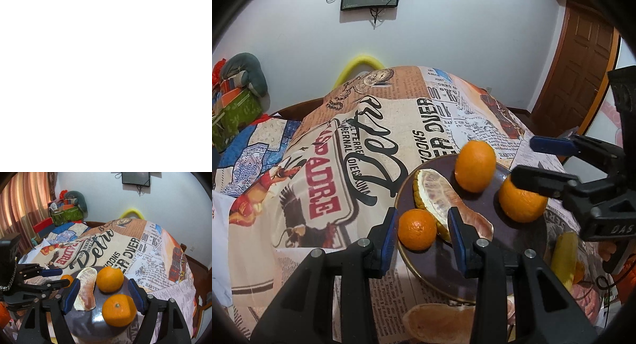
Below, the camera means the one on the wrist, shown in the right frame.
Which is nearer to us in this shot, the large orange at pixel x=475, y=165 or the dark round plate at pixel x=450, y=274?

the dark round plate

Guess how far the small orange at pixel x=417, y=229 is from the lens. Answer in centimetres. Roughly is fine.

about 13 cm

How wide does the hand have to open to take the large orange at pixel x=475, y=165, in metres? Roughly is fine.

about 0.05 m

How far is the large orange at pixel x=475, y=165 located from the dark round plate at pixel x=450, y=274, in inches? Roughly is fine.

about 5 in

